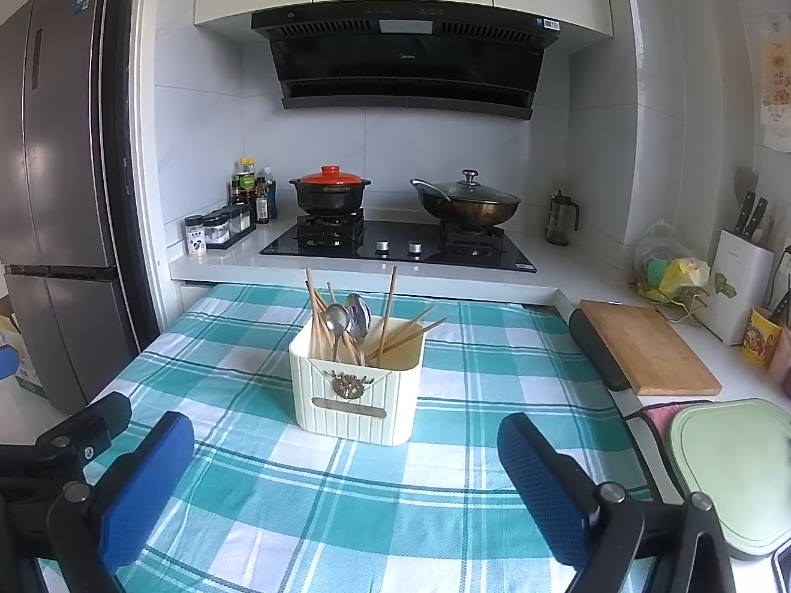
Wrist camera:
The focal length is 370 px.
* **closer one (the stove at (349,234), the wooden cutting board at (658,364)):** The wooden cutting board.
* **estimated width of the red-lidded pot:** 8 inches.
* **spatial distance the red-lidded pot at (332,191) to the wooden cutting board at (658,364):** 37 inches.
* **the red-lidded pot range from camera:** 41 inches.
